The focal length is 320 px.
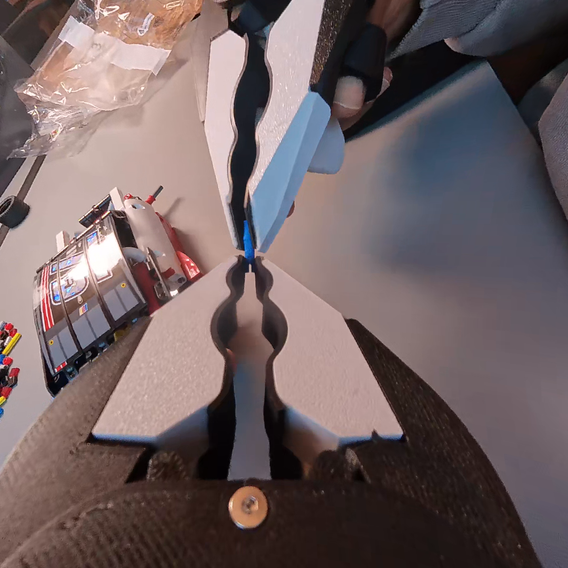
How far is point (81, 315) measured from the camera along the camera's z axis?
17.7cm

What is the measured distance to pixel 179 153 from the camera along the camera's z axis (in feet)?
1.136

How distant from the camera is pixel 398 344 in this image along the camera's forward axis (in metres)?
0.176

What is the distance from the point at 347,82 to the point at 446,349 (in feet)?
0.430

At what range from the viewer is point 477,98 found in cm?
23.5

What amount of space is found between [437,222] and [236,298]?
14.1 cm

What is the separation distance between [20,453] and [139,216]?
21.3 centimetres

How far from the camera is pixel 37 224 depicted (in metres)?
0.399

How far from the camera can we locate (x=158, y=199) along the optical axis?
0.322 meters

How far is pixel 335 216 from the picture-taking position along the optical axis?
0.231 m

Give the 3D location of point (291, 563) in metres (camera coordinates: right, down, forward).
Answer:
(0.001, 0.039, 0.044)

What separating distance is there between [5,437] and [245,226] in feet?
0.923

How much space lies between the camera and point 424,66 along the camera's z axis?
246 mm

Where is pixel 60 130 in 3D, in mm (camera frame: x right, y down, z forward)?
(-353, -242, 468)

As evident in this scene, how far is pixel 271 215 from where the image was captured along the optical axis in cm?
13.8

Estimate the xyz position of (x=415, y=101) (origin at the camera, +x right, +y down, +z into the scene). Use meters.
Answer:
(0.096, -0.138, 0.255)
